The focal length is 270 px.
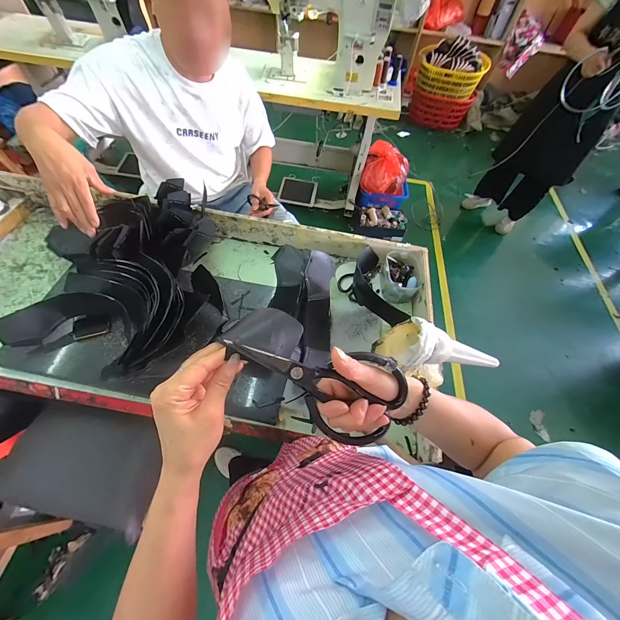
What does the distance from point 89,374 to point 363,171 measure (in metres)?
1.68

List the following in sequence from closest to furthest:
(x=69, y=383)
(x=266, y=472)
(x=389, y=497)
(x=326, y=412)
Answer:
(x=389, y=497), (x=326, y=412), (x=266, y=472), (x=69, y=383)

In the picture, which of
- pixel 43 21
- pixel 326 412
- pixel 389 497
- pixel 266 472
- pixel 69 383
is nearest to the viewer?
pixel 389 497

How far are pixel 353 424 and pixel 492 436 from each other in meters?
0.20

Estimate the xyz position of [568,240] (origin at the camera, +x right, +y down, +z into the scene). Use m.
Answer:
(1.738, -0.467, 1.856)

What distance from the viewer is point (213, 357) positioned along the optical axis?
0.26 metres

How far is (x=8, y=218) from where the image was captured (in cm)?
80.4

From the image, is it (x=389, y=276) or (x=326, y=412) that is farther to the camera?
(x=389, y=276)

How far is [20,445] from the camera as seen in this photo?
643 millimetres

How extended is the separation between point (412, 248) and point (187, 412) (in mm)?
704

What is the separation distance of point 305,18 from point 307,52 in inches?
4.82

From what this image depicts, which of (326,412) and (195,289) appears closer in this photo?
(326,412)

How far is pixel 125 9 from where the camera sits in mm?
1278

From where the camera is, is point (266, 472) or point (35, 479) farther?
point (35, 479)

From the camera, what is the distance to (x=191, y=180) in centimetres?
97.4

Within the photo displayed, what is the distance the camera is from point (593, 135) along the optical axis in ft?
3.91

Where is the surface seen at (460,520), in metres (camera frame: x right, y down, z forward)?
(0.112, 0.158, 0.205)

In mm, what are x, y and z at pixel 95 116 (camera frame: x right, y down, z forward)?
(-571, -516, 727)

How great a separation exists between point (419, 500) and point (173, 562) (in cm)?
22.5

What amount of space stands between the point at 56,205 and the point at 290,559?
0.74 metres

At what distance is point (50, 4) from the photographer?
133.2 centimetres

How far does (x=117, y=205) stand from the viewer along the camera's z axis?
2.336ft

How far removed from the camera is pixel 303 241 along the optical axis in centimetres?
81.6
